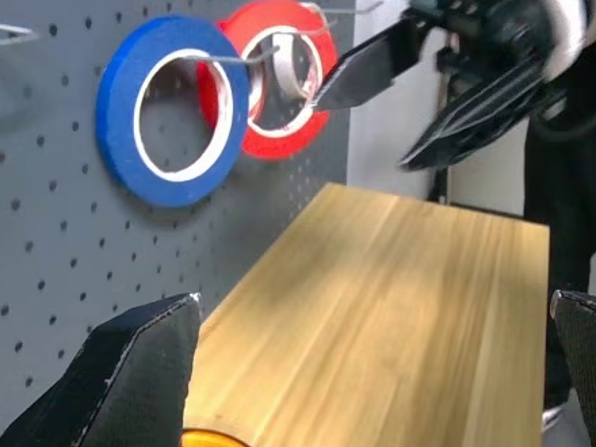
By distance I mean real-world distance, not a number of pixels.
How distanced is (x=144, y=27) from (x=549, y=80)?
225 millimetres

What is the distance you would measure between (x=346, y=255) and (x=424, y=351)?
15.2cm

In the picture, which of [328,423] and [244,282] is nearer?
[328,423]

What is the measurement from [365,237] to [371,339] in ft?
0.534

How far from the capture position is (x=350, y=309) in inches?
18.87

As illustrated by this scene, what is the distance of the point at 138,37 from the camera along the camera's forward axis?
1.034 ft

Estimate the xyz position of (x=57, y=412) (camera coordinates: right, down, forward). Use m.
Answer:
(-0.029, 0.023, 0.064)

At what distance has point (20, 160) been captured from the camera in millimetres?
282

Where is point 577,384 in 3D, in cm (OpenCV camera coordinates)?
(5.0, 2.9, 9.1)

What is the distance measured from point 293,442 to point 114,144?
0.223 m

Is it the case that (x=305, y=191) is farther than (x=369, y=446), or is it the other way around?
(x=305, y=191)

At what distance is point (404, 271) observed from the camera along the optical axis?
53.3 centimetres

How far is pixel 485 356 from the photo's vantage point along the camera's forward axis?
42.7 cm

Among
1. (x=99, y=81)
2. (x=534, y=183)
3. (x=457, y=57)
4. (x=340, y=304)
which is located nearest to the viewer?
(x=457, y=57)

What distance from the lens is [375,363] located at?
0.420 m

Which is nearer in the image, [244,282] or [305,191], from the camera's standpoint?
[244,282]

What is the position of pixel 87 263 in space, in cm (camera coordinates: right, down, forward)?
(-13.3, 2.6, 34.5)

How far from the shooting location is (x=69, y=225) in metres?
0.321

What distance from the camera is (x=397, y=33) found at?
0.280 m

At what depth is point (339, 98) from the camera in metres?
0.274

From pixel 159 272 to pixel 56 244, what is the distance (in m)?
0.128

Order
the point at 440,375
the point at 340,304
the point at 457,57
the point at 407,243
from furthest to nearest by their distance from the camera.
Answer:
the point at 407,243, the point at 340,304, the point at 440,375, the point at 457,57

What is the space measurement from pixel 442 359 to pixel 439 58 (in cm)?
24.7
